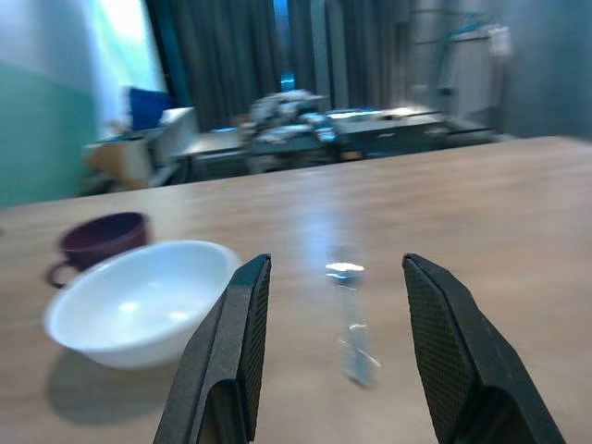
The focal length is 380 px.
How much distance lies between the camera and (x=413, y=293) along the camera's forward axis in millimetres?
98

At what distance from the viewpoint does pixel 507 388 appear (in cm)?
6.3

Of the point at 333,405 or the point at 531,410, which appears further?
the point at 333,405

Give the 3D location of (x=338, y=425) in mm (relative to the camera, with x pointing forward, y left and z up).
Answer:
(240, -27, -134)

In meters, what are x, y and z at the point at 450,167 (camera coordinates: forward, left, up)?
(0.807, -0.334, 0.108)

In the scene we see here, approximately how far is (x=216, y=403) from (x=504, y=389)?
49mm

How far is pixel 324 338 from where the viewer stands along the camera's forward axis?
314 mm

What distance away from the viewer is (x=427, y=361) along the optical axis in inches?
3.45

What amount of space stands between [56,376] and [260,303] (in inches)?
12.46

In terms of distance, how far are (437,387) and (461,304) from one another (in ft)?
0.062

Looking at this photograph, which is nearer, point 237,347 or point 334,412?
point 237,347

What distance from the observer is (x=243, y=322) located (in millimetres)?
75

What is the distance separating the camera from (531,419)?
2.39 inches

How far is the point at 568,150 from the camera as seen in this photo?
2.719 feet

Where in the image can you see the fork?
(351, 319)

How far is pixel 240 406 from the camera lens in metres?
0.067
